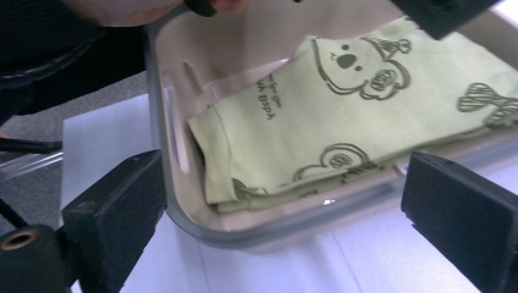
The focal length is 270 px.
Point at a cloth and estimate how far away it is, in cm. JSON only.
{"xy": [380, 94], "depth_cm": 19.5}
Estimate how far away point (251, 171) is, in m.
0.182
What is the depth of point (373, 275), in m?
0.169
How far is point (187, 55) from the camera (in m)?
0.236
